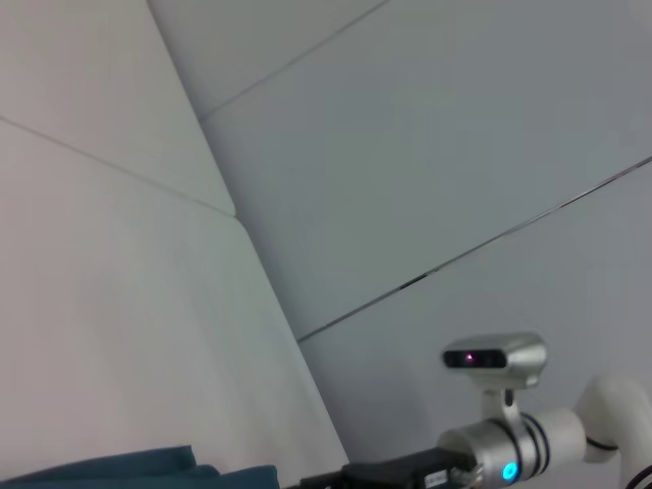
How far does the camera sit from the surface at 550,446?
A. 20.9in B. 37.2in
A
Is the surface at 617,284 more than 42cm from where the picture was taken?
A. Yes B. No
A
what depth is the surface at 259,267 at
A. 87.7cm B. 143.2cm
A
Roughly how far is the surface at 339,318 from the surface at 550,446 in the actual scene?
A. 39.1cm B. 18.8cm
A
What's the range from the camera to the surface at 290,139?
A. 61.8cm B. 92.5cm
B
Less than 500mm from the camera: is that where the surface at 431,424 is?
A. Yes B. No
B
